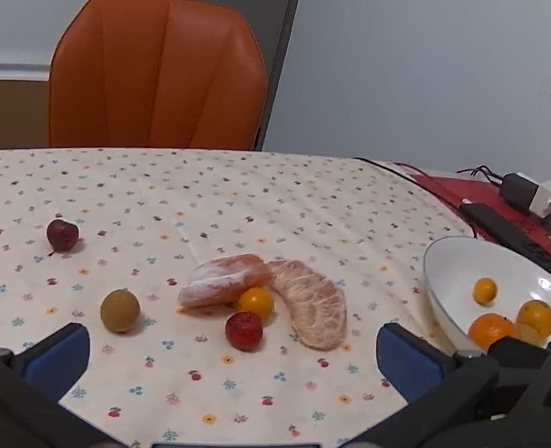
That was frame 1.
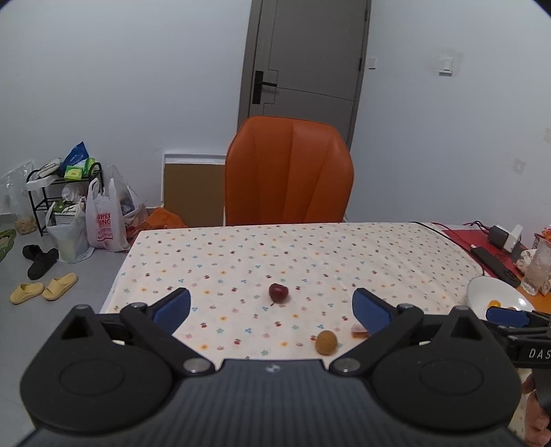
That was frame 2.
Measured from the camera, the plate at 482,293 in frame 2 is 33.4 cm away.
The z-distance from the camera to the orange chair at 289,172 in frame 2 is 98.3 cm.
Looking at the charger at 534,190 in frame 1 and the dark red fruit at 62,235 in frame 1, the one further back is the charger.
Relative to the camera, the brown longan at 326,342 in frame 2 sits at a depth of 25.6 cm.
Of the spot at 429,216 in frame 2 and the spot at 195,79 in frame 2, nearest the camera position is the spot at 429,216 in frame 2.
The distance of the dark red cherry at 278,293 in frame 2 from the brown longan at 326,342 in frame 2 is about 9.3 cm.
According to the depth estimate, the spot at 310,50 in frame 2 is 146.5 cm from the camera.
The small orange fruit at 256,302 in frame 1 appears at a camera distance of 29.3 cm.
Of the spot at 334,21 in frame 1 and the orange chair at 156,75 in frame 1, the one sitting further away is the spot at 334,21 in frame 1.
